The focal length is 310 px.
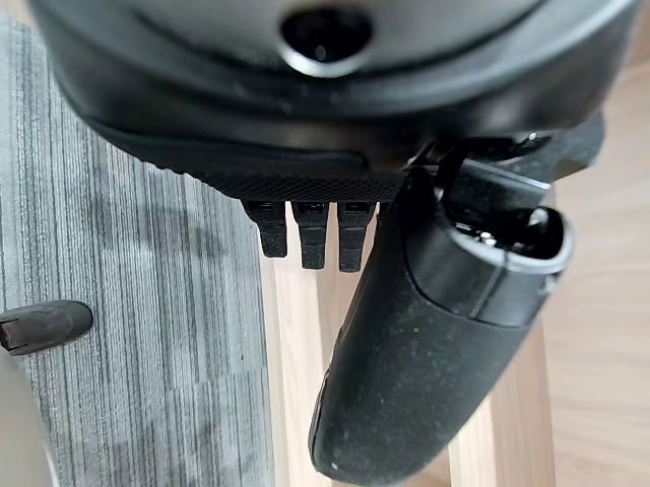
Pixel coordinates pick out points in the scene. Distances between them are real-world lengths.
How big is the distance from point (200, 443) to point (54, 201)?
0.498 metres

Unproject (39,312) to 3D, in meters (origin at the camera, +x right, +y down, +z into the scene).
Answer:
(-0.441, 0.084, 0.453)

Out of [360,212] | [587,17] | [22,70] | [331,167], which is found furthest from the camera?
[22,70]

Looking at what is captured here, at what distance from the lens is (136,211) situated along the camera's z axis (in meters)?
0.558

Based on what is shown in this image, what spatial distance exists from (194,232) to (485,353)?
0.646m

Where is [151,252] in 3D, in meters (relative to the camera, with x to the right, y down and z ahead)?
(-0.345, -0.006, 0.570)

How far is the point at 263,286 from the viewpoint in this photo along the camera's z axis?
27.13 inches

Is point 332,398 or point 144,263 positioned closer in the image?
point 332,398

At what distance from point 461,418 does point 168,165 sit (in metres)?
0.082

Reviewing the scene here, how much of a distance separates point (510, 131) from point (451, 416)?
0.058m

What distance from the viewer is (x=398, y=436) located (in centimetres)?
7.3

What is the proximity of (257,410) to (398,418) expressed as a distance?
2.323 feet

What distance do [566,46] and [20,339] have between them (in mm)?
629

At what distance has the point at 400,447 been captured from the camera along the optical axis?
75 mm

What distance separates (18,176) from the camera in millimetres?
462

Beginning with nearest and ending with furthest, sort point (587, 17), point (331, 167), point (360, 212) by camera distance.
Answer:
point (587, 17), point (331, 167), point (360, 212)

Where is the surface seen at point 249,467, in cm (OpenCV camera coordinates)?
(-19.3, 45.0, 66.2)

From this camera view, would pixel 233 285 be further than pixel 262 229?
Yes

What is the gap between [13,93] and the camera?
46.3 cm

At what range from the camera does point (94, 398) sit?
50.6 centimetres

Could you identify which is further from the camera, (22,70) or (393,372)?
(22,70)

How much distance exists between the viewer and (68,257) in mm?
495

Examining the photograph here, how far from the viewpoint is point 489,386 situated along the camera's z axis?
0.065 meters
